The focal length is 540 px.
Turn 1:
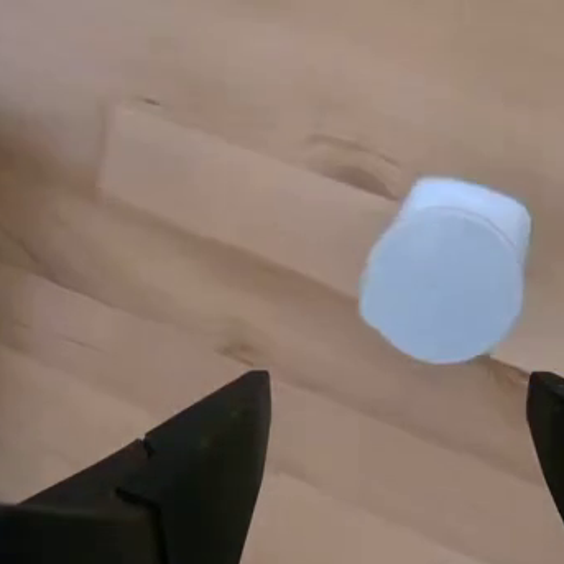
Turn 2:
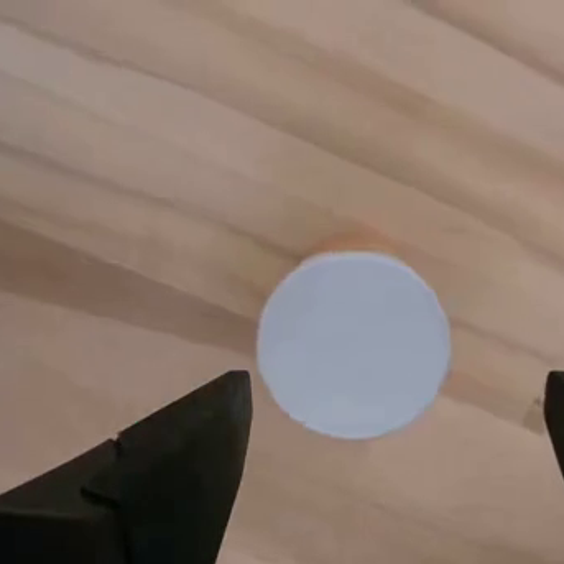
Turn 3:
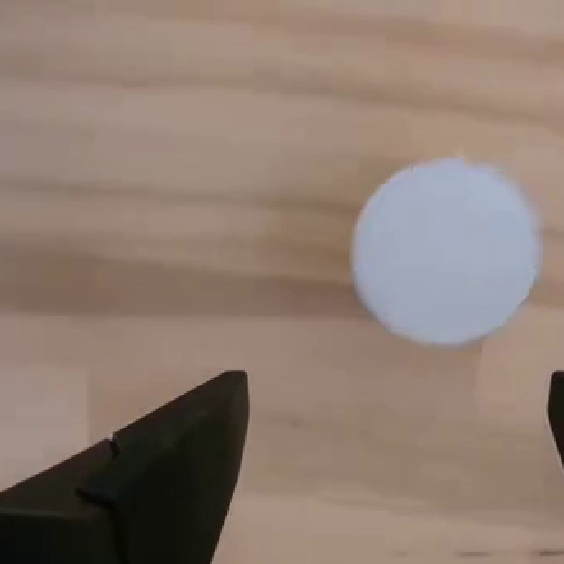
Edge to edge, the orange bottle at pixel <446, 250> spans 1.8 inches.
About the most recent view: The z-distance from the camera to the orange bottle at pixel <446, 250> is 5.1 inches.
